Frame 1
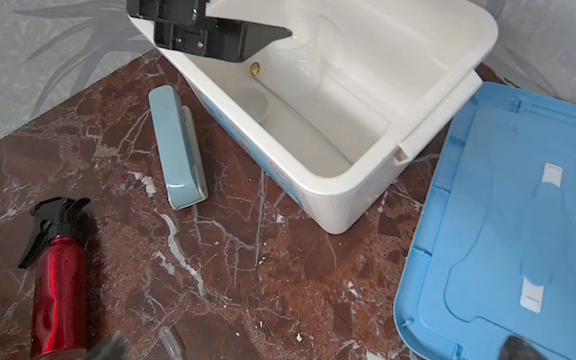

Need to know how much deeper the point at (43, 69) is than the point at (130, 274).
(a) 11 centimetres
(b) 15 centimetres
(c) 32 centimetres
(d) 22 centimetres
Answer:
(b) 15 centimetres
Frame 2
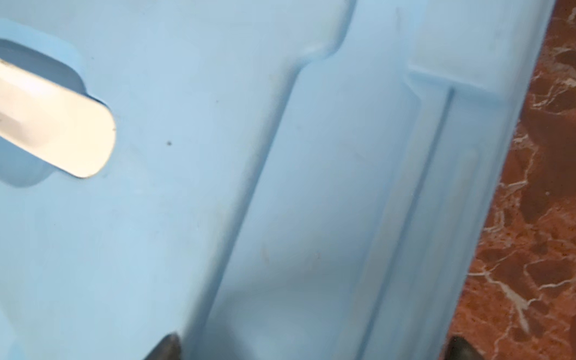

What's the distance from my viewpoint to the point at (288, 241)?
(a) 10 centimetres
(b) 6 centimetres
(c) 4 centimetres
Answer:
(a) 10 centimetres
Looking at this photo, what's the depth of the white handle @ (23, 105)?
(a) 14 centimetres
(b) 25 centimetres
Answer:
(a) 14 centimetres
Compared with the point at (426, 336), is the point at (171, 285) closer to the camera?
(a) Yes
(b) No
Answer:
(b) No
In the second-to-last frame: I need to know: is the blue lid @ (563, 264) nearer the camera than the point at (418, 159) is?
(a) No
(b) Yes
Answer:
(b) Yes
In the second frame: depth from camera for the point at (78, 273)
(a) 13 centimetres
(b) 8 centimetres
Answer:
(a) 13 centimetres
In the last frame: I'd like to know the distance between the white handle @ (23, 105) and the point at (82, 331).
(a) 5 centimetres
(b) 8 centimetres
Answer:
(b) 8 centimetres
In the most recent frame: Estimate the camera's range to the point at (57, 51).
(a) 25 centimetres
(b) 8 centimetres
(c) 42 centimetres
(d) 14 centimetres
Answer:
(d) 14 centimetres
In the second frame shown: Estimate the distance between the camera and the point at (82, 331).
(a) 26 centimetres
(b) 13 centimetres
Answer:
(b) 13 centimetres
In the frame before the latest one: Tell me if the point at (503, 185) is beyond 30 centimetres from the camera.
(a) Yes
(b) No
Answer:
(a) Yes
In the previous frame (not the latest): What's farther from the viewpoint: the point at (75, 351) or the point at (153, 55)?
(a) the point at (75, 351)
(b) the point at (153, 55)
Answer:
(b) the point at (153, 55)
